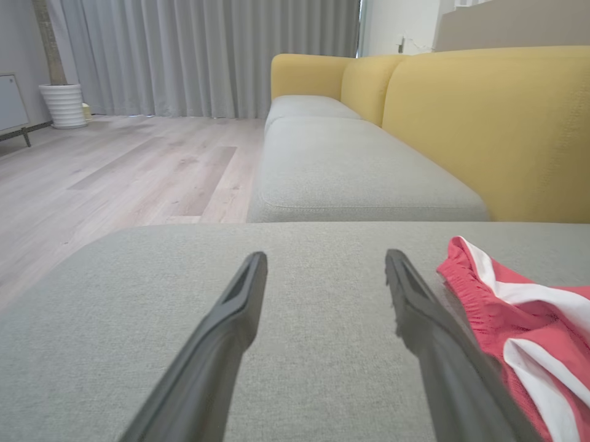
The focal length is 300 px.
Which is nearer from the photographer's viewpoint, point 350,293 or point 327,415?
point 327,415

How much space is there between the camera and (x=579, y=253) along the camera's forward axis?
37.8 cm

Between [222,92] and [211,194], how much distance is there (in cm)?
245.3

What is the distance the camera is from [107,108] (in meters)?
3.653

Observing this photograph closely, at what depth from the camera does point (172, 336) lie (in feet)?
0.889

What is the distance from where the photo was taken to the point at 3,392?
0.232 m

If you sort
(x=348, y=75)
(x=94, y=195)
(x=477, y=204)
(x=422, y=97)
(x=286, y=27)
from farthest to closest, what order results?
(x=286, y=27) → (x=348, y=75) → (x=94, y=195) → (x=422, y=97) → (x=477, y=204)

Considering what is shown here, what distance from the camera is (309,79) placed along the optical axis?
2.707m

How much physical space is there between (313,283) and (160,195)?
54.95 inches

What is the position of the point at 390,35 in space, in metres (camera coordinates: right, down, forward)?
(0.751, -1.465, 2.330)

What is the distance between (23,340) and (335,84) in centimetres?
281.6

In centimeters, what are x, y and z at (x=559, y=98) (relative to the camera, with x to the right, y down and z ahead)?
(52.7, -24.7, 54.5)

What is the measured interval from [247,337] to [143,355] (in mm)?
221

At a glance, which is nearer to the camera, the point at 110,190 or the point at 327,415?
the point at 327,415

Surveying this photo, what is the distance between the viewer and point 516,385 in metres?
0.180

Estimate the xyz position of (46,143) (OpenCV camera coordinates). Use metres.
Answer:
(-1.875, -0.583, 2.403)

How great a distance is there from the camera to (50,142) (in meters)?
2.443

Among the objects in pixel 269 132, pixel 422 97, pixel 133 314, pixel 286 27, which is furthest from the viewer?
pixel 286 27

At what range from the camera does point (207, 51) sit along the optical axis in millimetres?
3386

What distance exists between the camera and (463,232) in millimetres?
438

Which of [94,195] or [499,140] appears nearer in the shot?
[499,140]

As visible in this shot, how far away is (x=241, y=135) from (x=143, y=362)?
275.2 cm

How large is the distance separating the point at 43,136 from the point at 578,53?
3.367 metres
